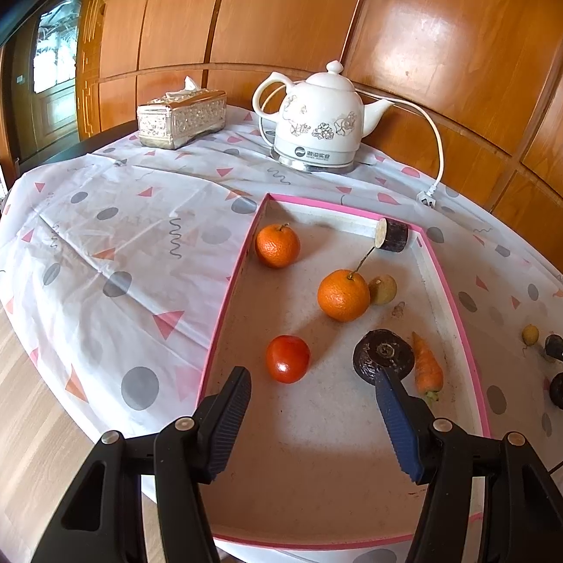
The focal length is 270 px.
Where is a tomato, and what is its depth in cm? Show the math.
Location: (286, 352)
Endpoints: (288, 335), (288, 383)
Apparent span = 383 - 335 = 48 px
True span ≈ 3.0 cm
Depth = focal length * true span / apparent span = 270 * 3.0 / 48 = 16.9 cm
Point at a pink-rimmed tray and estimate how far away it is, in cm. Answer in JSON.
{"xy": [313, 476], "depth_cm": 13.4}
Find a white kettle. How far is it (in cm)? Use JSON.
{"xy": [322, 120], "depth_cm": 33.1}
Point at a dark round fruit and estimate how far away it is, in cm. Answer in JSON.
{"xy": [380, 348], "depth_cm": 17.6}
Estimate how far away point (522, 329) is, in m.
0.28
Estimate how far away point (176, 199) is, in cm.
28.1
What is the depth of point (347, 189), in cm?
36.0
